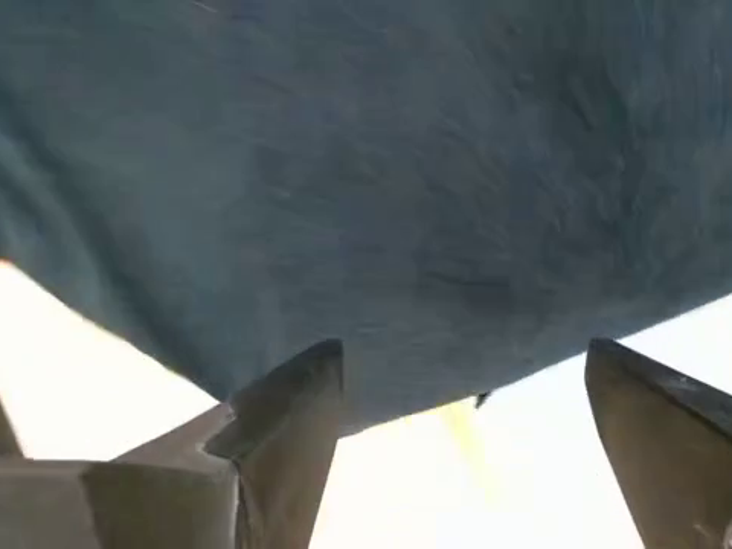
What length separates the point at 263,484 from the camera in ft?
0.22

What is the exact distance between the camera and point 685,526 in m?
0.07

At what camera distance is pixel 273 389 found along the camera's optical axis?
8.0 cm

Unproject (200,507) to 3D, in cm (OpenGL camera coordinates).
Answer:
(-1.7, -2.4, -5.2)

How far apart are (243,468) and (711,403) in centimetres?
6.6

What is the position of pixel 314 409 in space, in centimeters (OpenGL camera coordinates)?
(-0.8, -2.3, -8.5)

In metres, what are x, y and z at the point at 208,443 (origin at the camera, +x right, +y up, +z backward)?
(-0.020, -0.021, -0.065)

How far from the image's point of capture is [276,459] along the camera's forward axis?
2.76 inches

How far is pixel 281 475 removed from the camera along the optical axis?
0.07 m

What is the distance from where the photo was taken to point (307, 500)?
0.09 m

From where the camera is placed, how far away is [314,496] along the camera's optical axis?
8.6cm

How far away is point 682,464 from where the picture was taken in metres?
0.07

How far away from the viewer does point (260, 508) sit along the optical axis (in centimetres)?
6.5
